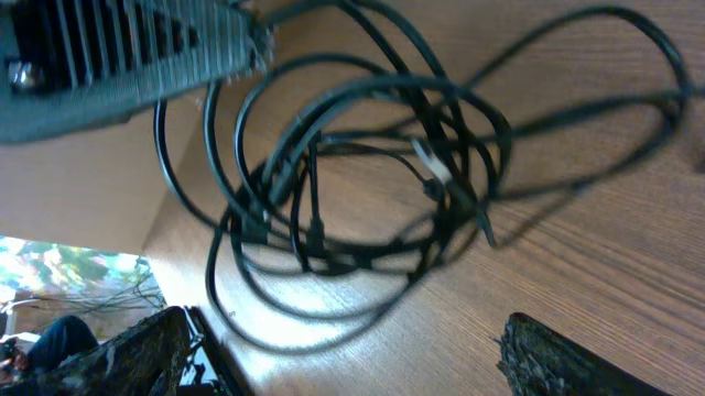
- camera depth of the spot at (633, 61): 0.275 m
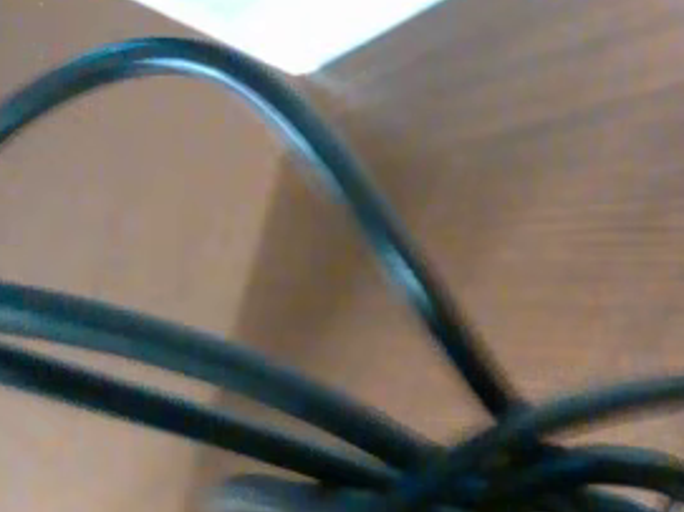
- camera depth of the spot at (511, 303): 0.512 m
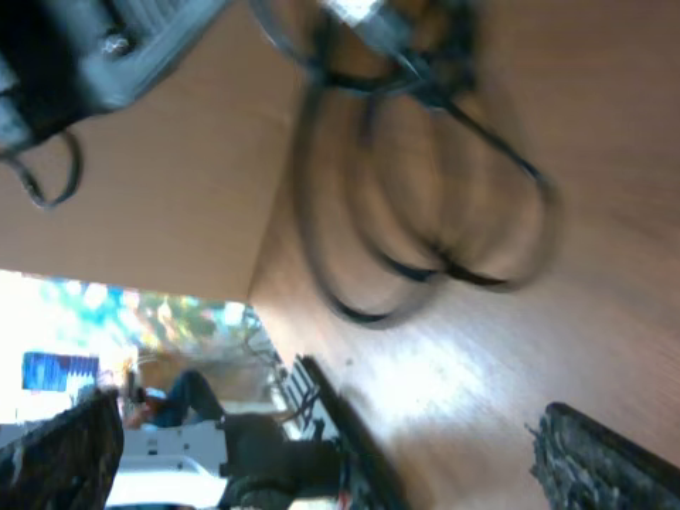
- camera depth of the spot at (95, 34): 0.158 m
